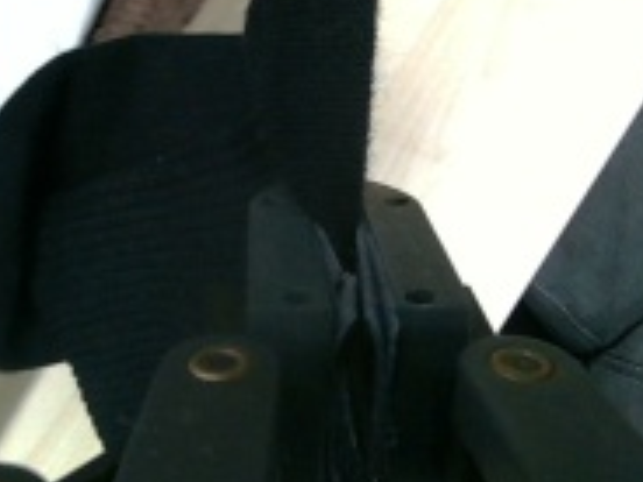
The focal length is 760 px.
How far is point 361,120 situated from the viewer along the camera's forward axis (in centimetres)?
10.7

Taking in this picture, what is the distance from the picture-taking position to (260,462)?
6.1 cm

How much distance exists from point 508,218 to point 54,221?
0.750 feet

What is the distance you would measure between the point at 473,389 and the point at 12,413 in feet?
0.902

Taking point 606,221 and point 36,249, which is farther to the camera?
point 606,221

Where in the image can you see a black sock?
[124,197]

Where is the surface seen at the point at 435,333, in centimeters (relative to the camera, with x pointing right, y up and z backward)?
(1.2, -1.0, -8.3)

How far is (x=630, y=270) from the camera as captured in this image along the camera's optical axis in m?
0.478

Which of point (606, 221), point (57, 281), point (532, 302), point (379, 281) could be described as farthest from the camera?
point (532, 302)

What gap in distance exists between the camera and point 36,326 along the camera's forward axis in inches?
7.19

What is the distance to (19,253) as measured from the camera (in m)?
0.178

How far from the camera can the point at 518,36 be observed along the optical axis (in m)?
0.346

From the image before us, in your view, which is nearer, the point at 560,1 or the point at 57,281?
the point at 57,281

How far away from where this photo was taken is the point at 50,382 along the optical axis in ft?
1.004

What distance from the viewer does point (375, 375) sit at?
86 millimetres

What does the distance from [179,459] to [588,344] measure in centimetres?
48.8

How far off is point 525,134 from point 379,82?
7.3 centimetres

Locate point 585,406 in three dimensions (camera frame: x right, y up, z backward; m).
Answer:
(0.023, -0.015, -0.070)
